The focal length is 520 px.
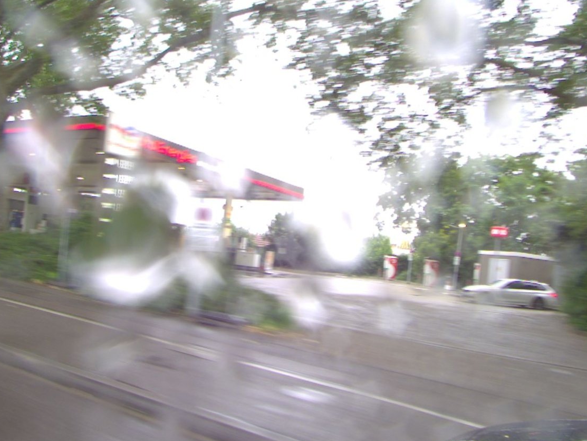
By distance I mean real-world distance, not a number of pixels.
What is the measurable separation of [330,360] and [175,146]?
1831cm

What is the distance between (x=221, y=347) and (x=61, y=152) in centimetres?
2128

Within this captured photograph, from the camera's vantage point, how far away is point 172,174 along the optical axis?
28881mm

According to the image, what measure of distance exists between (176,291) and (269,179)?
2111cm

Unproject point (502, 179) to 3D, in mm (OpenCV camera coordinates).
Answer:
(14835, -2776, 38324)

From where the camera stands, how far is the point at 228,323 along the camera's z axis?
9.15 meters

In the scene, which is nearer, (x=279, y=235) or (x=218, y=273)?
(x=218, y=273)

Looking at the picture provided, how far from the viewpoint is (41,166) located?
3058 cm

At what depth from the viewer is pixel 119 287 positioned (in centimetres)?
1072

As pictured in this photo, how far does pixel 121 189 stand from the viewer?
42.4ft

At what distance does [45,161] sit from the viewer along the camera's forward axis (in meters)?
29.0

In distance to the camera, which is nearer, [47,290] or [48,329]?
[48,329]

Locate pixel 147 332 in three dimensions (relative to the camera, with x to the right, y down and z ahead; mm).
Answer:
(-2262, 1672, 7852)

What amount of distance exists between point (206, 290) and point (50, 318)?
360 cm

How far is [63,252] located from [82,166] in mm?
17408

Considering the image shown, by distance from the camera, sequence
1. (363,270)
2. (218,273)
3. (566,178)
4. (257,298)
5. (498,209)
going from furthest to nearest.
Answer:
(363,270)
(498,209)
(566,178)
(218,273)
(257,298)

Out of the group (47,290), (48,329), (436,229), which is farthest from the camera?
(436,229)

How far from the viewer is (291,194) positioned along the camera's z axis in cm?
3321

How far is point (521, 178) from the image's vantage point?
38590 mm

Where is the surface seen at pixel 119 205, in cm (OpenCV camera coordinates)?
(-443, -38, 1307)

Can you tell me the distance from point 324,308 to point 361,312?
1.13 metres

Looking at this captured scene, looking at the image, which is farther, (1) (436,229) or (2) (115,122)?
(1) (436,229)

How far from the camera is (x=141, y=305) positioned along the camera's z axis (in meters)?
10.3
